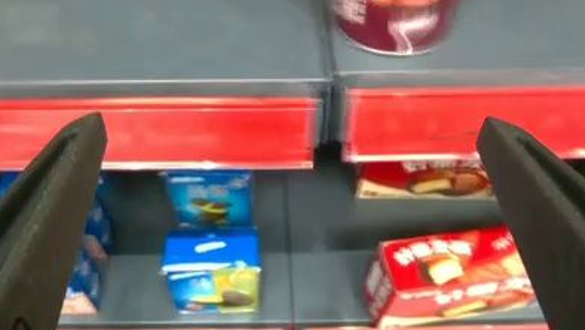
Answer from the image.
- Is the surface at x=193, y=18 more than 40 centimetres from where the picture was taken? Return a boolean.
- False
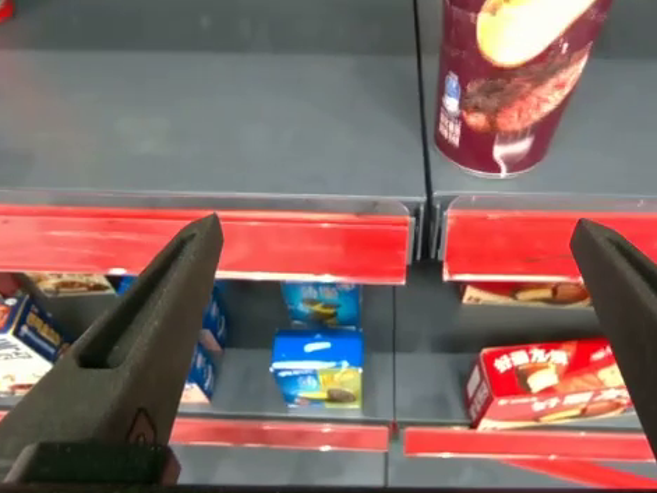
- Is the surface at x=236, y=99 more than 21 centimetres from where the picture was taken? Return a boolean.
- True
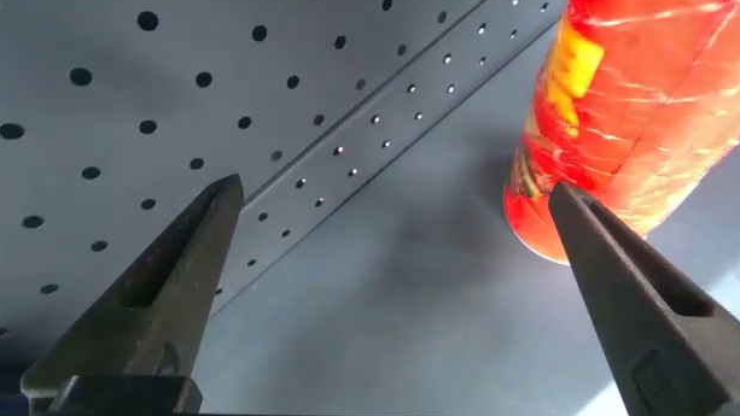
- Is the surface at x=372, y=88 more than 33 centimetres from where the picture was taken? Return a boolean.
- False
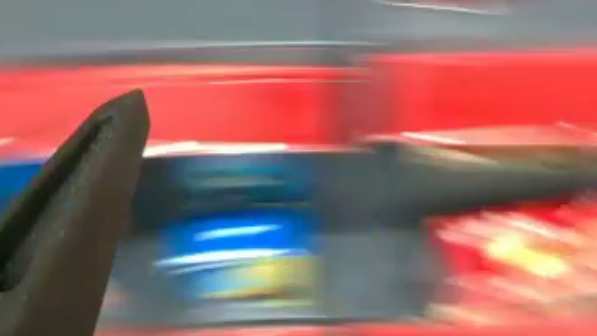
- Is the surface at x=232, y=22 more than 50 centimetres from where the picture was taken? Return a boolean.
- False
